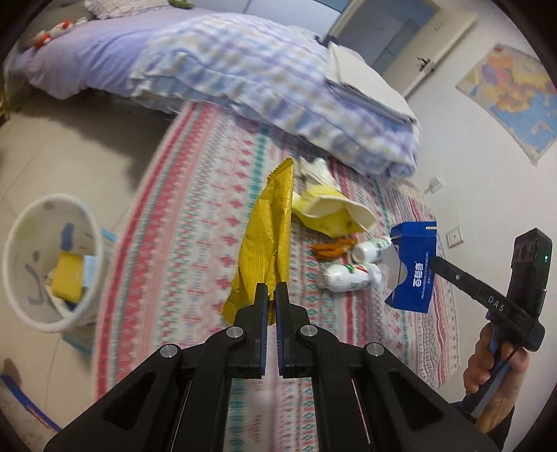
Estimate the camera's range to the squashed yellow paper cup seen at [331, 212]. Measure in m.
~0.281 metres
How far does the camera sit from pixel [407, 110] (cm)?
~31.9 centimetres
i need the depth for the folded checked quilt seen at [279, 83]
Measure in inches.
~11.8 inches
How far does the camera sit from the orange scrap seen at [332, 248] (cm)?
~28.7 centimetres
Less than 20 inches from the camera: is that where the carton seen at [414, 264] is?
yes
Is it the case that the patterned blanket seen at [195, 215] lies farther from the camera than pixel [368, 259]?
no
